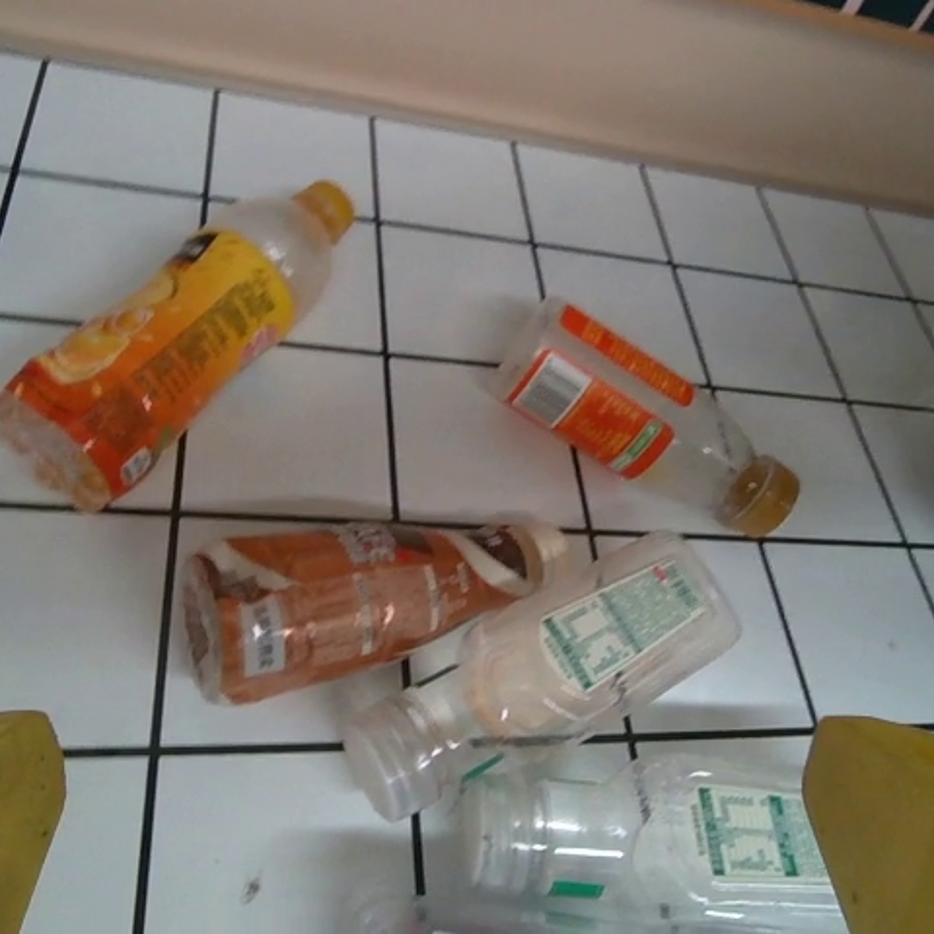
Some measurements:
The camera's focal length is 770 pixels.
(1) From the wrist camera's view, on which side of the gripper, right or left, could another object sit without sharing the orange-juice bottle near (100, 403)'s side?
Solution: Right
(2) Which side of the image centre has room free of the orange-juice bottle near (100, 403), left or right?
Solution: Right
